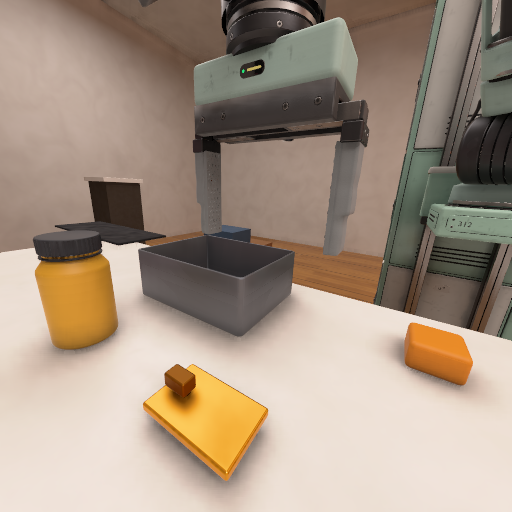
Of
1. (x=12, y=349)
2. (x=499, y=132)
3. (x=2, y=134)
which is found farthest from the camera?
(x=2, y=134)

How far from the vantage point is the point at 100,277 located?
0.27m

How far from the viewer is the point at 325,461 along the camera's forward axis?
0.17 metres

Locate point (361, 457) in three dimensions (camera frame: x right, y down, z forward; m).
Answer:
(0.079, 0.152, 0.171)

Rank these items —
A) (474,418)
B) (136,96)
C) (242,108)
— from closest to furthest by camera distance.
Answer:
(242,108), (474,418), (136,96)

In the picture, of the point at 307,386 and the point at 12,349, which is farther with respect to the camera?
the point at 12,349

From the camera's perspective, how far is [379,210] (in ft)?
11.81

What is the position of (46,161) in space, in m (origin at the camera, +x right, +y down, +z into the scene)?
(-2.600, -1.173, 2.820)

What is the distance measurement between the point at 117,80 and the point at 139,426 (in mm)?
4544

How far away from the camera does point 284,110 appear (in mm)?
143

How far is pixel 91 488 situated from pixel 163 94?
501.1cm

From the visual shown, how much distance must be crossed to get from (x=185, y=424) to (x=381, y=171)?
4099 mm

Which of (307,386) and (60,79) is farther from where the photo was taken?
(60,79)

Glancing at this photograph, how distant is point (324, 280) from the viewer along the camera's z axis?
264.9 cm

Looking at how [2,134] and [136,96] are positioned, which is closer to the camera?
[2,134]

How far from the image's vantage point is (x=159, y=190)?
4.19 meters

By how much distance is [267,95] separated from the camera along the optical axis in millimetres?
147

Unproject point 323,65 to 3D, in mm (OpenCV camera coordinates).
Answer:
(37, -105, 126)

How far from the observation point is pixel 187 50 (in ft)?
13.13

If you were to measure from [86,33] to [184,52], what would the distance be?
1.66 m

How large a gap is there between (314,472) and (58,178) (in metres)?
3.98

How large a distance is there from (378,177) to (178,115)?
145.50 inches

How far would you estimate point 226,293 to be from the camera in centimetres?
29.3
